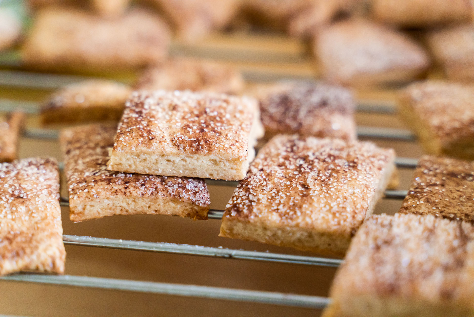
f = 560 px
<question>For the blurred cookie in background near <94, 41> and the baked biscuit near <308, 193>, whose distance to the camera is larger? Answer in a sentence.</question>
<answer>The blurred cookie in background is farther.</answer>
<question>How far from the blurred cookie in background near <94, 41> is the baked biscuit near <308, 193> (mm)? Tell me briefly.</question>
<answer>Looks like 124 millimeters.</answer>
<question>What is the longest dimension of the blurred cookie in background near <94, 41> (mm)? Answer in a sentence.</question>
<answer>I'd put the blurred cookie in background near <94, 41> at 61 millimeters.</answer>
